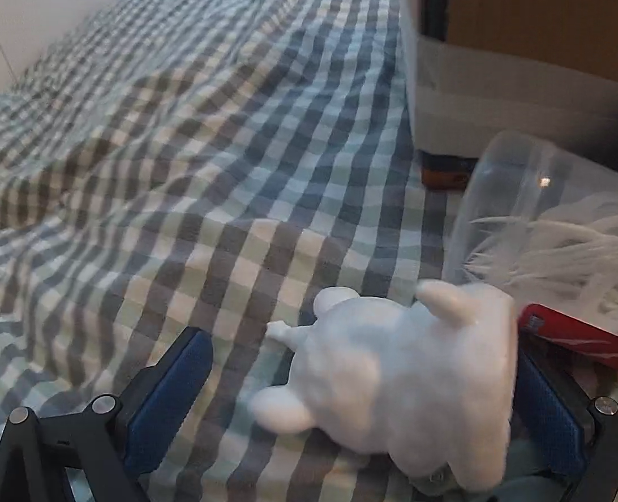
1. closer one? point [432, 438] / point [343, 195]
point [432, 438]
2. Estimate how far point [558, 21] lies from point [343, 195] in the physical scene. In cm, please. Roughly is fine.
11
3. How far does the camera sit from point [535, 275]? In cm, please. Roughly is fine.
8
